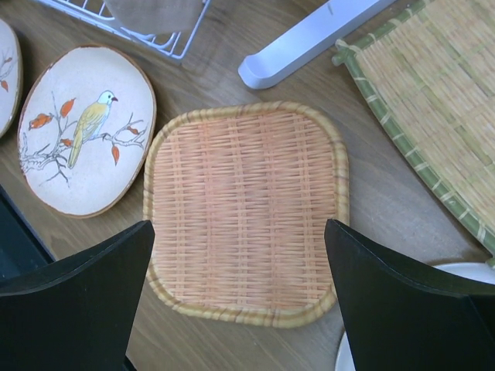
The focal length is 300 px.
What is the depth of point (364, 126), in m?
0.271
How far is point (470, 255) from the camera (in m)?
0.238
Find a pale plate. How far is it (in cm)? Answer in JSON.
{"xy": [480, 272], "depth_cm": 22.2}
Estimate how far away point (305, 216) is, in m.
0.268
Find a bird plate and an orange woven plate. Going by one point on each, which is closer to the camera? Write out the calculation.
Bird plate: at (88, 115), depth: about 35.9 cm
Orange woven plate: at (246, 182), depth: about 29.6 cm
Depths: 29.6 < 35.9
Closer: orange woven plate
